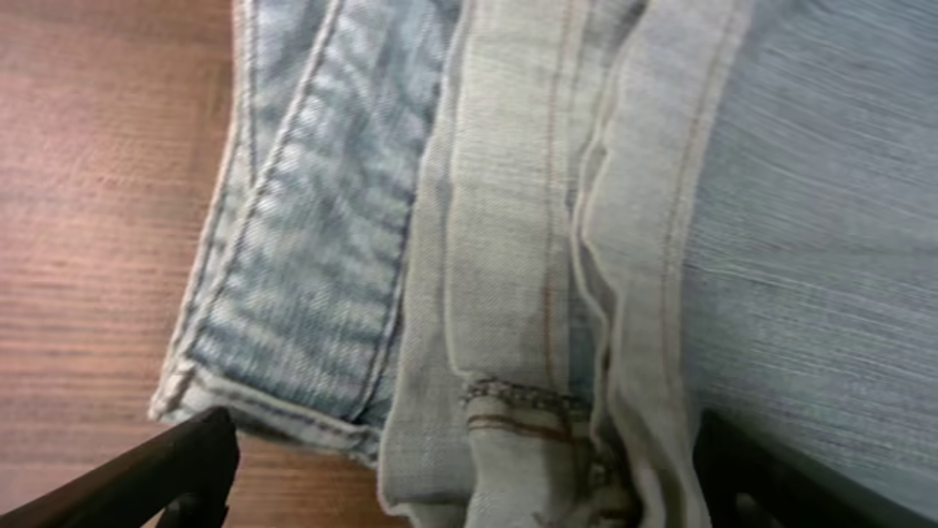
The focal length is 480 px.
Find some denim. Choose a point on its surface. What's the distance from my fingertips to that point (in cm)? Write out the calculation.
Where the fingertips would meet: pixel (464, 434), depth ≈ 9.5 cm
Denim: pixel (285, 343), depth ≈ 12.0 cm
Ahead = object depth - fingertip depth = 12.0 - 9.5 = 2.5 cm
Right of the fingertips ≈ -4.5 cm
Down from the fingertips ≈ -1.4 cm
Total distance = sqrt(ahead^2 + right^2 + down^2) = sqrt(2.5^2 + (-4.5)^2 + (-1.4)^2) = 5.3 cm
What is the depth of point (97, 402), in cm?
12.9
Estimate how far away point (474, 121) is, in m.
0.14
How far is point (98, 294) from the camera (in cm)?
13.1
